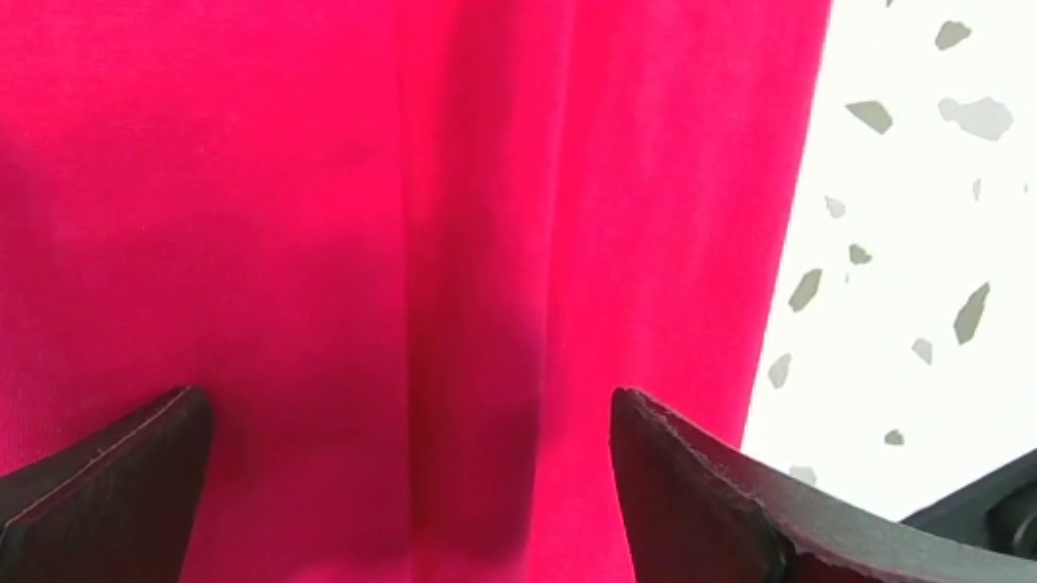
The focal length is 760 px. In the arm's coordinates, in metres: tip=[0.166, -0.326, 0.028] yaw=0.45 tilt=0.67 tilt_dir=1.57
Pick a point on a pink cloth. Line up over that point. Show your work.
Pink cloth: pixel (383, 125)
Where the gripper would land: (397, 391)
Gap right in the picture ≈ -0.003 m
Gap up in the picture ≈ 0.052 m
Picture right, in the arm's axes = (cos(yaw), sin(yaw)) = (cos(0.45), sin(0.45)) = (0.900, 0.435)
Picture up, in the arm's axes = (-sin(yaw), cos(yaw)) = (-0.435, 0.900)
Move = gap right × picture right + gap up × picture up = -0.003 × (0.900, 0.435) + 0.052 × (-0.435, 0.900) = (-0.025, 0.045) m
Goal = tip + move = (0.166, -0.326) + (-0.025, 0.045) = (0.141, -0.281) m
Length of the move = √((-0.025)² + 0.045²) = 0.051 m
Lined up already (within 0.02 m)? 0.051 ≥ 0.02, so no
